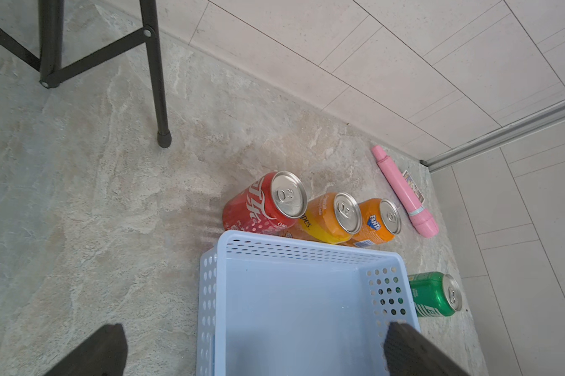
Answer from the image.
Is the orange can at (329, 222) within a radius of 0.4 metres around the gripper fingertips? yep
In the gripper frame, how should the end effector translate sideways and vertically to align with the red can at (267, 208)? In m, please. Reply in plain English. The in-plane displacement from the gripper axis to the red can at (267, 208) amounts to 0.011 metres to the right and 0.084 metres down.
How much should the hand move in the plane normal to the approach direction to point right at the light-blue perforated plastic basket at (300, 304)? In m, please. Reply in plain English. Aligning the claw with the light-blue perforated plastic basket at (300, 304) in the gripper frame takes 0.063 metres to the right and 0.256 metres down.
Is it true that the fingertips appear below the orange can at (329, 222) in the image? Yep.
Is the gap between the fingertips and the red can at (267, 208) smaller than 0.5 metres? yep
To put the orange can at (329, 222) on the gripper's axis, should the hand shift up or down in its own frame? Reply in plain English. For pointing at the orange can at (329, 222), the required vertical shift in the end effector's frame is down.
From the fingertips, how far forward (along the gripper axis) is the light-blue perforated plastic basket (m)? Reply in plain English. The along-axis distance from the fingertips to the light-blue perforated plastic basket works out to 0.221 metres.
